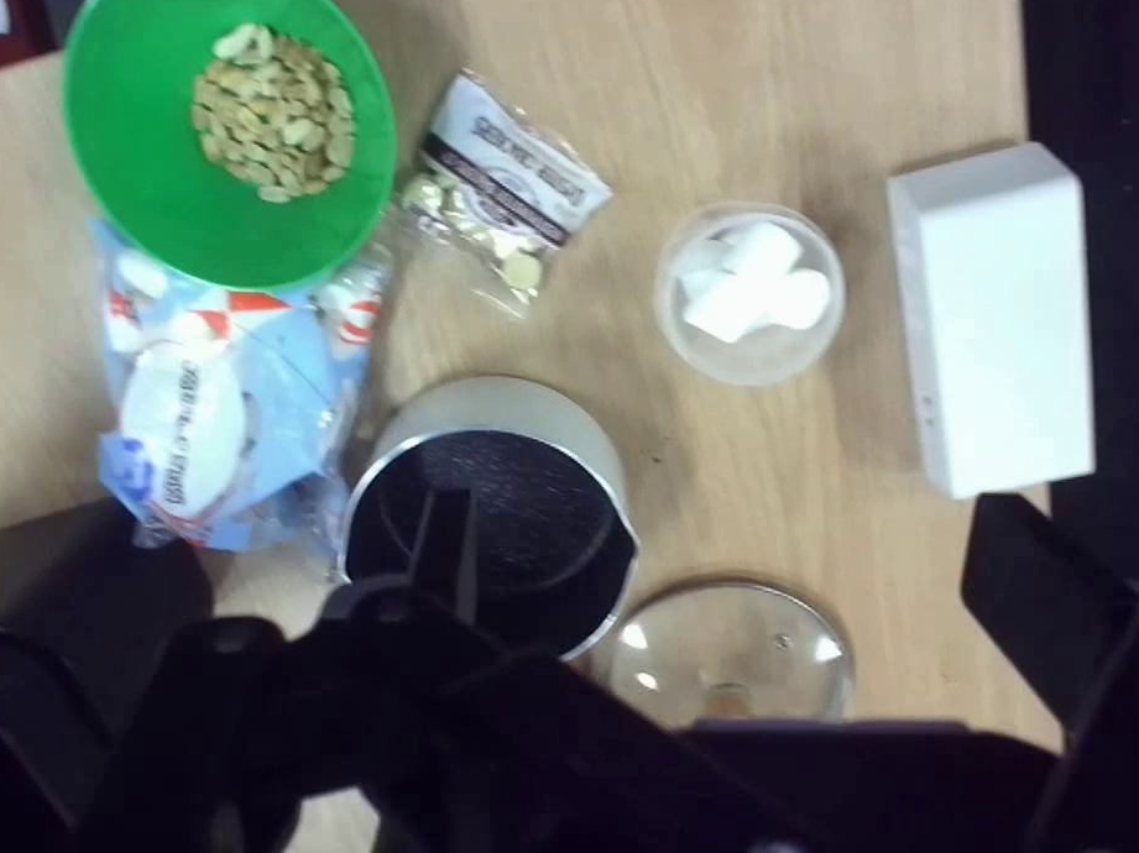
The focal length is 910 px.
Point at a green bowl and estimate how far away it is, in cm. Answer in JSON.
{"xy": [243, 242], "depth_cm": 49.3}
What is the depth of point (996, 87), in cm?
48.8
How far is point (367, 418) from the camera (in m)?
0.574
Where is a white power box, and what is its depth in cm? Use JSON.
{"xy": [985, 212], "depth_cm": 45.7}
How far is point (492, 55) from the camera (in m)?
0.479
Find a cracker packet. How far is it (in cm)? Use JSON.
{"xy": [501, 195], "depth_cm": 50.2}
